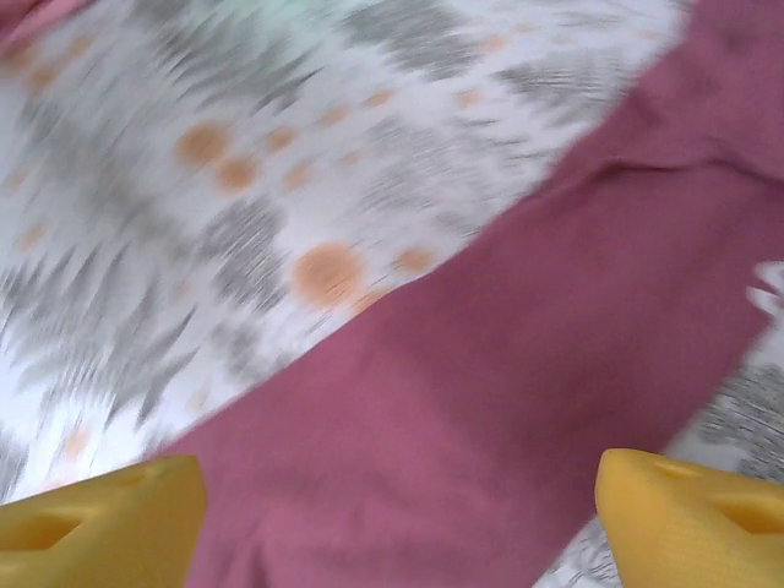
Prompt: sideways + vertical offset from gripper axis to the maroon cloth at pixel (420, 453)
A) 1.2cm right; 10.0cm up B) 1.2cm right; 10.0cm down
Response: B) 1.2cm right; 10.0cm down

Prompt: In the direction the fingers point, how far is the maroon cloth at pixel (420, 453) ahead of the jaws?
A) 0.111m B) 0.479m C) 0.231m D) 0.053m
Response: A) 0.111m

